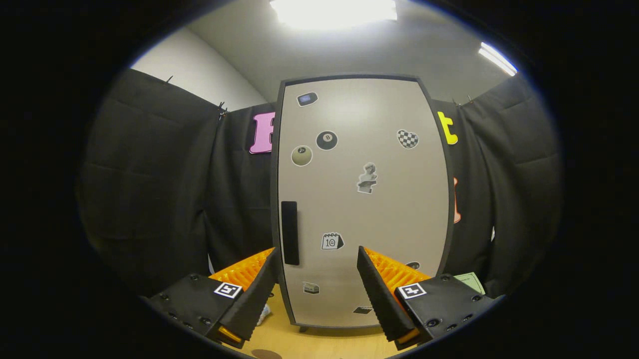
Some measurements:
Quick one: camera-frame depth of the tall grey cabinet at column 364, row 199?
~0.282 m

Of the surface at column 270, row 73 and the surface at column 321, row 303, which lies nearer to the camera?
the surface at column 321, row 303

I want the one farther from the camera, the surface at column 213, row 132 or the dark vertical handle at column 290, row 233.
the surface at column 213, row 132

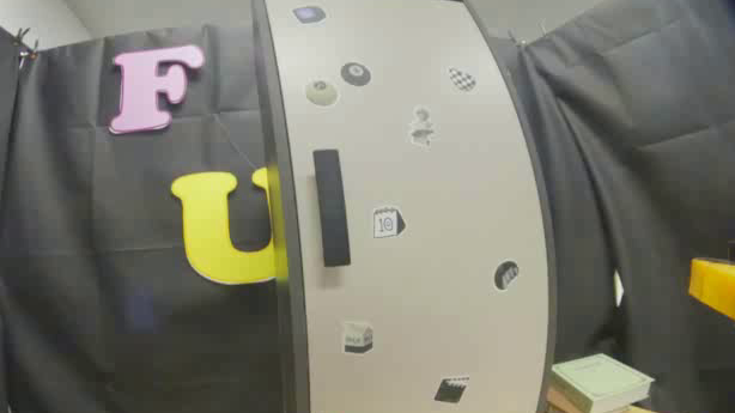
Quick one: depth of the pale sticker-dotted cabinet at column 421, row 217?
~0.514 m

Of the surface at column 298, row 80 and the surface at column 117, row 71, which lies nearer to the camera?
the surface at column 298, row 80

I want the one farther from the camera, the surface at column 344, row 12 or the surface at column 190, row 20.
the surface at column 190, row 20

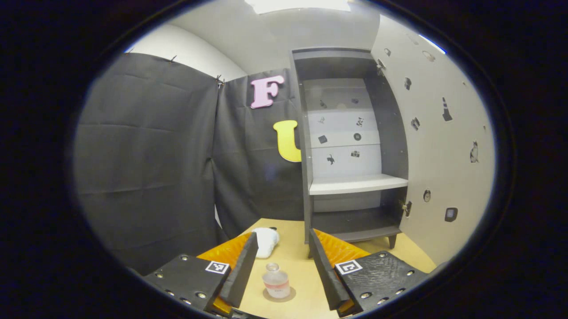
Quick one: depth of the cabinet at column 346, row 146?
~0.683 m

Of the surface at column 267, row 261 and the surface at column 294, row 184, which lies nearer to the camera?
the surface at column 267, row 261

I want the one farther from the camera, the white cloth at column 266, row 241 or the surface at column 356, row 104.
the surface at column 356, row 104

